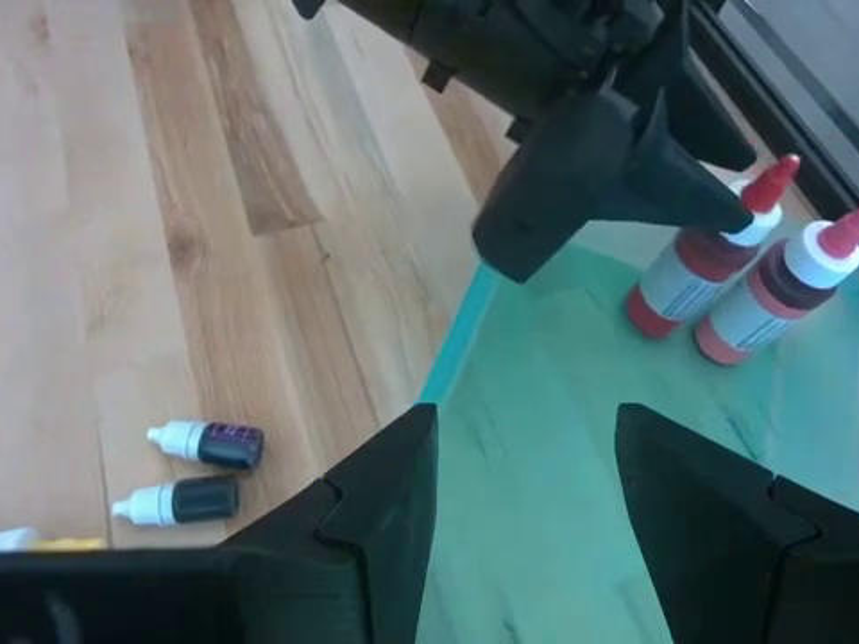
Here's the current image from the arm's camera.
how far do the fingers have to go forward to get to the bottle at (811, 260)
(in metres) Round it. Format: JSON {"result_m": 0.14}
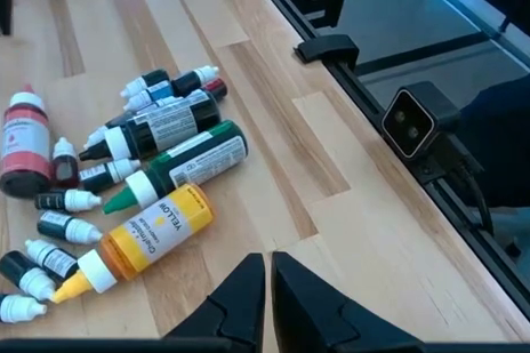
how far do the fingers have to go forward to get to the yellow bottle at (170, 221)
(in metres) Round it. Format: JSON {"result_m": 0.14}
